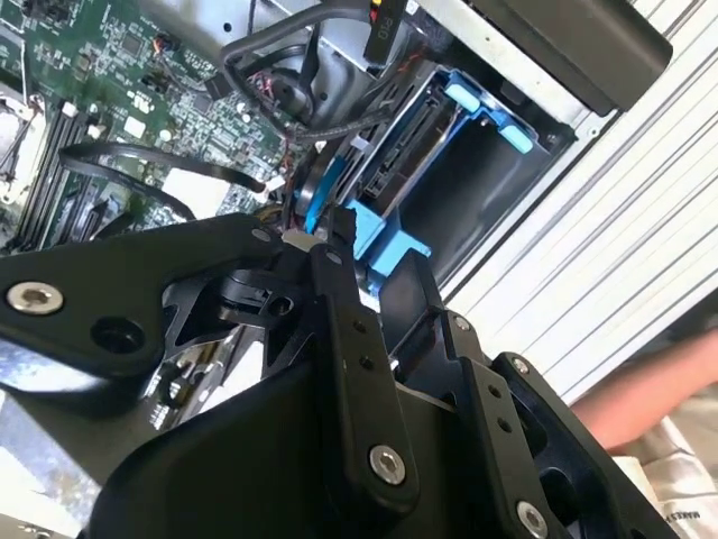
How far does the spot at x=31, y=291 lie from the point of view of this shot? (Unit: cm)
6.3
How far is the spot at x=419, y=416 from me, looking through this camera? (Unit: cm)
8.6
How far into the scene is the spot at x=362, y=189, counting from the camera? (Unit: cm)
22.2
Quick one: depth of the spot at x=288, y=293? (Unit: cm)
10.6
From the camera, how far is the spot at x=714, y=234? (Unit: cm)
38.9
